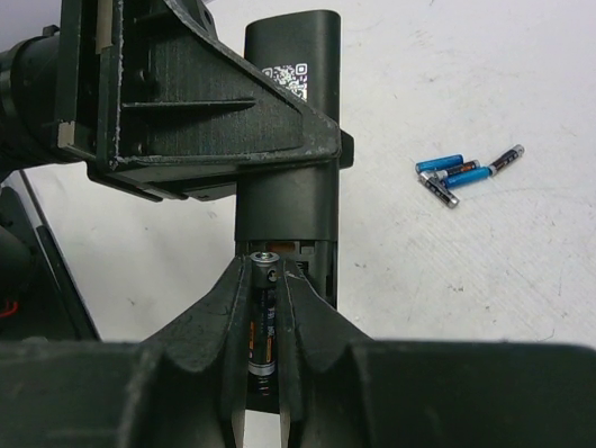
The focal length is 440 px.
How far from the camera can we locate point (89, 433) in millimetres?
29

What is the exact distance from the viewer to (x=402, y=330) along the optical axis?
1.165ft

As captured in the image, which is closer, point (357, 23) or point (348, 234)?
point (348, 234)

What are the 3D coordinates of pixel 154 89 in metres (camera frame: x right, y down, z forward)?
(-0.057, -0.053, 0.171)

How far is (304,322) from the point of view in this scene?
0.091 meters

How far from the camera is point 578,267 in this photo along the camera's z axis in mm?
372

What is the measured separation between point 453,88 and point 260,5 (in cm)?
27.1

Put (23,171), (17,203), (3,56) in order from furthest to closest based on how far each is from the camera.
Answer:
1. (23,171)
2. (17,203)
3. (3,56)

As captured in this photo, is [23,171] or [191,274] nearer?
[191,274]

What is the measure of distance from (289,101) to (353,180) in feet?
0.899

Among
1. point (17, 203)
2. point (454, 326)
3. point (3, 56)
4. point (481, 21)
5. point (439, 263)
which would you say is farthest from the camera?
point (481, 21)

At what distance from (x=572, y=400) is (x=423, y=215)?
38.2 cm

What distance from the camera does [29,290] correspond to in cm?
37.9

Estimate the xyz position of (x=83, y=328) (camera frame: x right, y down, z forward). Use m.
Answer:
(-0.182, 0.089, 0.366)

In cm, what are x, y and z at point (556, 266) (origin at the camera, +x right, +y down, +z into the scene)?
(21.1, 3.4, 37.3)

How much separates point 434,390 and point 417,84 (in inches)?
19.28

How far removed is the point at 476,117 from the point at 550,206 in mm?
114

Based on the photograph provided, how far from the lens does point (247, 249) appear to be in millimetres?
162

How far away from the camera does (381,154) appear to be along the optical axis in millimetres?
438

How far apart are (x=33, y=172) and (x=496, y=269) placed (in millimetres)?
465

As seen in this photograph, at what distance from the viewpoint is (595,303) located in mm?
357

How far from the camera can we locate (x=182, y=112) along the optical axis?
0.538 feet

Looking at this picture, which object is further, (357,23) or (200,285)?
(357,23)
